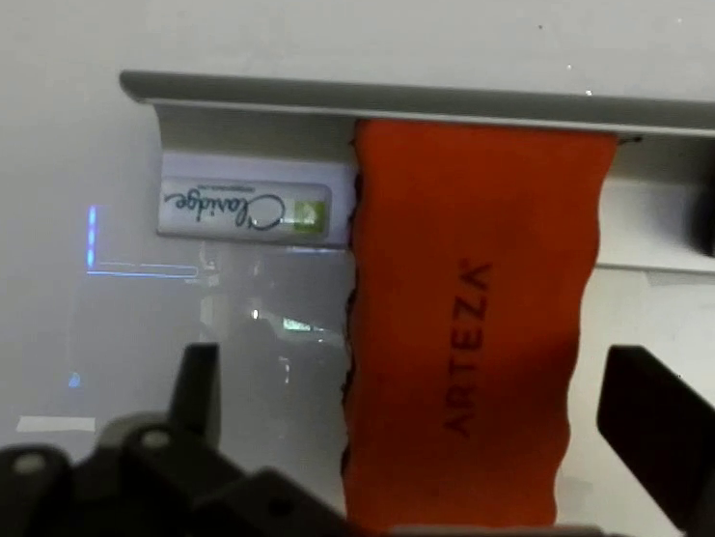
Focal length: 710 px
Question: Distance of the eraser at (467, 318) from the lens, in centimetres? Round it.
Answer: ~17 centimetres.

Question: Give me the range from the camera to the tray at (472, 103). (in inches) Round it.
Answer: ~6 inches.

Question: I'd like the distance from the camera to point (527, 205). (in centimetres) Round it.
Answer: ~17 centimetres.

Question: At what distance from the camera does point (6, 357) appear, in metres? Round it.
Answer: ~0.22 metres.

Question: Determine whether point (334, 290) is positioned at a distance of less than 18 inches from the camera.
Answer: Yes.

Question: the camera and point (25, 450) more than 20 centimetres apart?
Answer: No.

